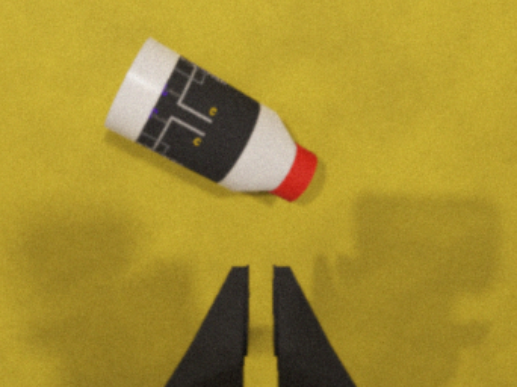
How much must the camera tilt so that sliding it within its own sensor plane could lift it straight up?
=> 67°
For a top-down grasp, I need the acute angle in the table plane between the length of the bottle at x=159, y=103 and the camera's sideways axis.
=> 31°
